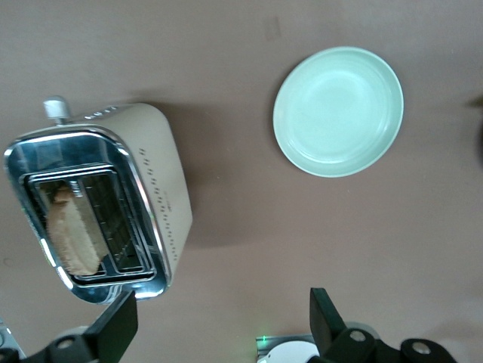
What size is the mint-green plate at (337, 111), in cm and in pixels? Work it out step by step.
Real size ≈ 20.1 cm
Edge pixels: (338, 48), (338, 176)
Size in pixels = 176 − 48 = 128 px
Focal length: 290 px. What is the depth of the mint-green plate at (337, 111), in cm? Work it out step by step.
Depth = focal length × real size / size in pixels = 290 × 20.1 / 128 = 45.5 cm
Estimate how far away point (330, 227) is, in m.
0.56
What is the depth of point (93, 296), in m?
0.40
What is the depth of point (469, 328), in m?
0.67
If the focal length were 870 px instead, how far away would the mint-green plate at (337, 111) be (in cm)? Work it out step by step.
Depth = focal length × real size / size in pixels = 870 × 20.1 / 128 = 136.6 cm
